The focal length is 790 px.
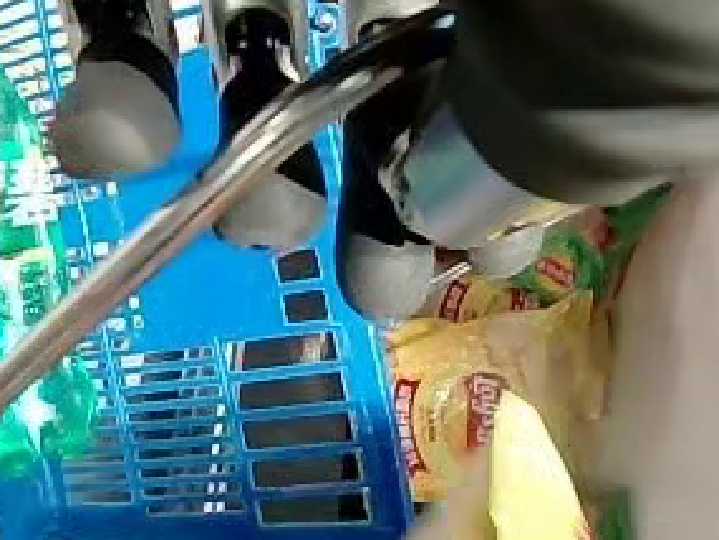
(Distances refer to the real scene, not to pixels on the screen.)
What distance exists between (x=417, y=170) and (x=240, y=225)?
35mm

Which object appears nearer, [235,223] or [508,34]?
[508,34]

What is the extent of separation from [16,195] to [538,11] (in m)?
0.308

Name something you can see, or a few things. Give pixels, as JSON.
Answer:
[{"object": "green bottle", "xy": [1, 240]}]

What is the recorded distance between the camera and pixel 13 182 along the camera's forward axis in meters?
0.326

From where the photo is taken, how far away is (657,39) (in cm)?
6.3

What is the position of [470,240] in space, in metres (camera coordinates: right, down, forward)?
(0.014, -0.004, 0.108)

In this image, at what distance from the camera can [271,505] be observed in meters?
0.405

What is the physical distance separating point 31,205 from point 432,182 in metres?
0.278

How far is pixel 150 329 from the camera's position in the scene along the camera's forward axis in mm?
417

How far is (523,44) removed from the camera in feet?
0.228

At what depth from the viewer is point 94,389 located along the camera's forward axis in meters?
0.384

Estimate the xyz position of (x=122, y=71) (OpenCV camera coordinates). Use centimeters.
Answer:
(-3.6, -3.0, 11.6)

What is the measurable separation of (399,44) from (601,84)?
0.116ft

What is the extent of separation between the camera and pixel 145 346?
41.8cm

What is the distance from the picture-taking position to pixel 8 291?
323 millimetres
